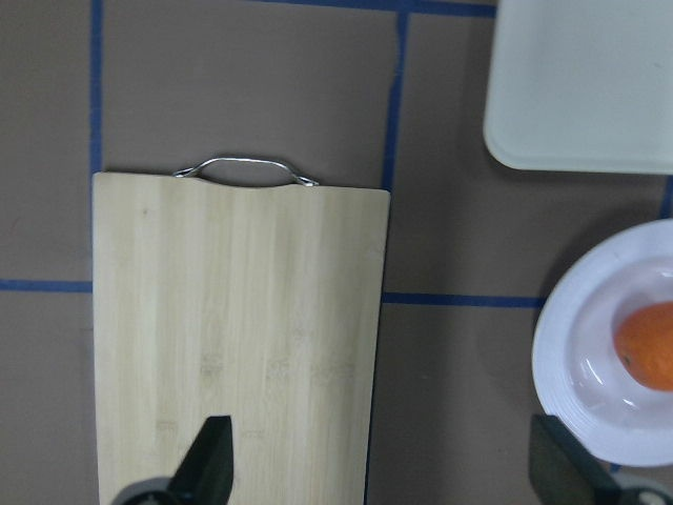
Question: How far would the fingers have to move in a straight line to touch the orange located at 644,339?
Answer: ~340 millimetres

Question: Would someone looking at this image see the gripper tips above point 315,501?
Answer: yes

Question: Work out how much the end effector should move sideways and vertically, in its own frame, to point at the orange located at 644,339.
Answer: 240 millimetres right / 39 millimetres down

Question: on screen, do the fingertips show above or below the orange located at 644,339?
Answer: below

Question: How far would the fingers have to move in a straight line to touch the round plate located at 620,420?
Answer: ~391 millimetres

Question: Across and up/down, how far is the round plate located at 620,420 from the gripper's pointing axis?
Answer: 248 millimetres right / 126 millimetres down

